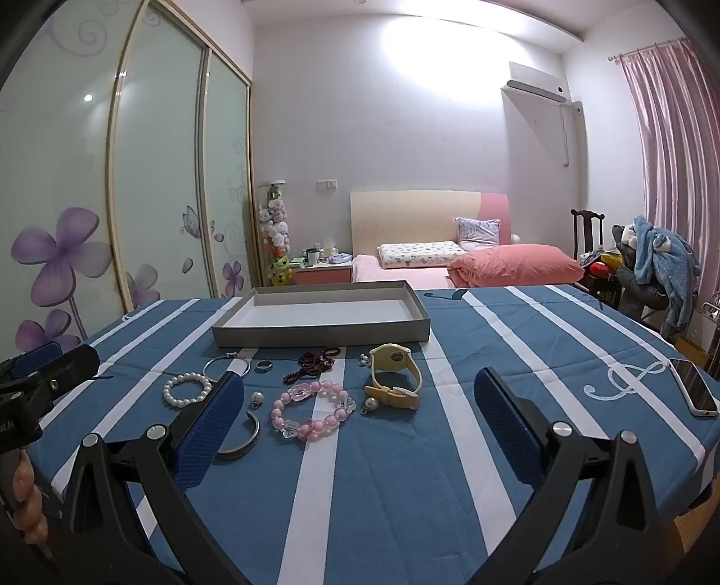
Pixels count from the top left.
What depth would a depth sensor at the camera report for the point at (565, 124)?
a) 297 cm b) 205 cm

b

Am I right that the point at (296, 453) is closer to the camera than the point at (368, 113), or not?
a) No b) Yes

b

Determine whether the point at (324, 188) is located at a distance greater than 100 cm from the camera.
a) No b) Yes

b

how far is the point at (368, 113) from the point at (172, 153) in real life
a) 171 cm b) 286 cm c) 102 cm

a

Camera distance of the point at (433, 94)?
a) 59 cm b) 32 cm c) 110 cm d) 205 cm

d

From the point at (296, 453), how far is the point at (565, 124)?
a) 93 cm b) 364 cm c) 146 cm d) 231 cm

b

